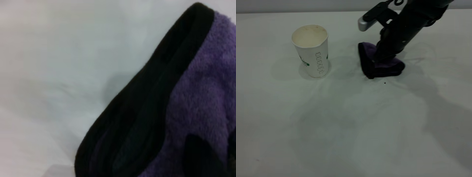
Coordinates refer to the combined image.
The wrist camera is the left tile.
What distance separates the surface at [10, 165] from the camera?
12.7 centimetres.
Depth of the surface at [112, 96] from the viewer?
12.9 centimetres.
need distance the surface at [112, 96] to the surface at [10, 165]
6.9 centimetres.
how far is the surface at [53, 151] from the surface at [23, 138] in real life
1.9 centimetres.
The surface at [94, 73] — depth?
12.9 centimetres.
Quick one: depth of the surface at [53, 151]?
12.7 centimetres.
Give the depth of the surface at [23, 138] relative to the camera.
12.8 centimetres.
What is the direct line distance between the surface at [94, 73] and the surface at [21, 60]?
4.2 centimetres.
